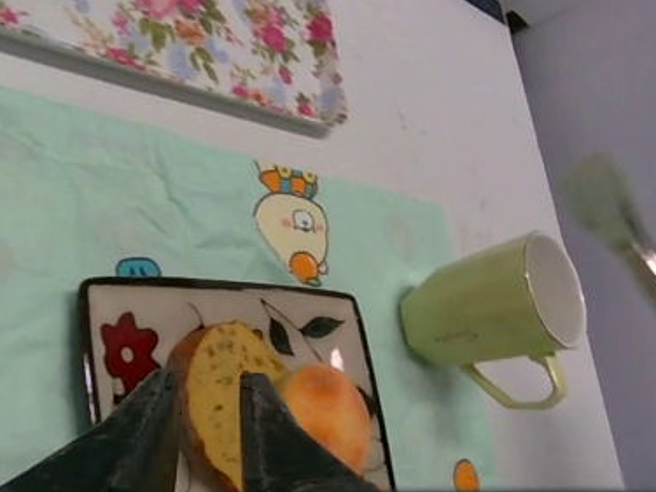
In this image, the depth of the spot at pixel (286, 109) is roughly 50.6 cm.
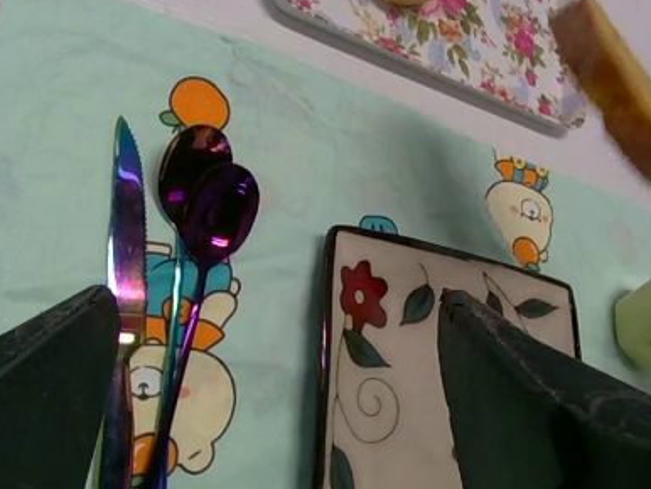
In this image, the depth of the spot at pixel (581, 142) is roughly 56.2 cm.
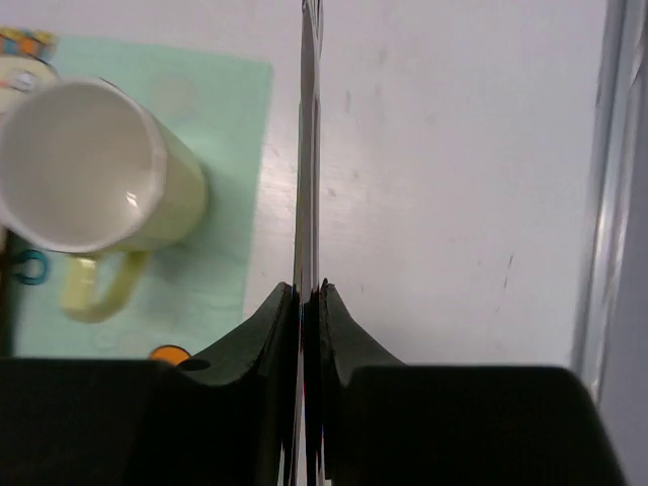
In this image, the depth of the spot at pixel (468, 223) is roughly 30.2 cm.
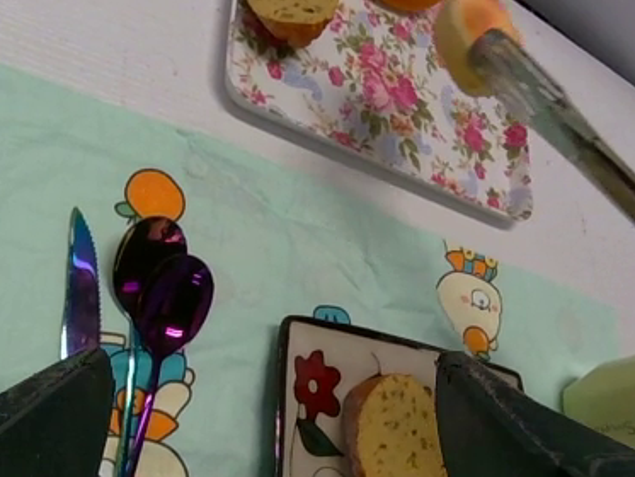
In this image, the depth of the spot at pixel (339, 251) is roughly 44.7 cm.
